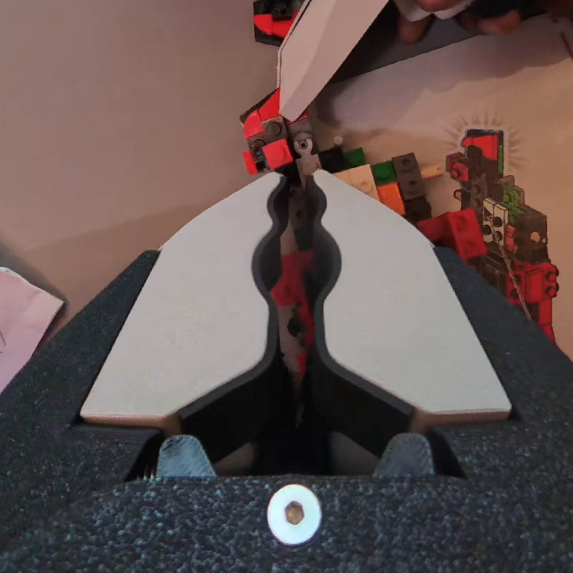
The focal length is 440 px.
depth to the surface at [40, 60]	178mm
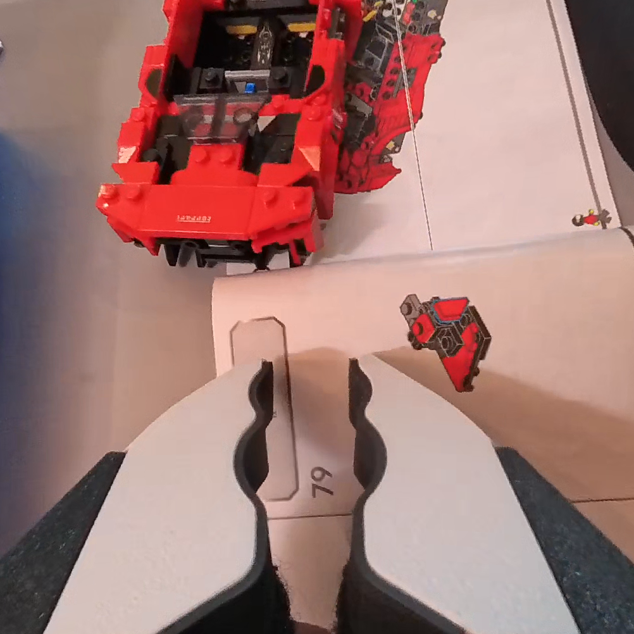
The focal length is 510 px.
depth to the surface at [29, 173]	212mm
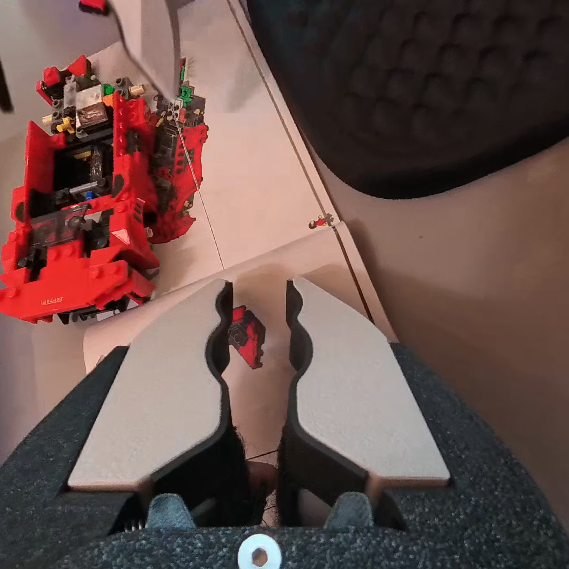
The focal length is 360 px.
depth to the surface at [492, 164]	157mm
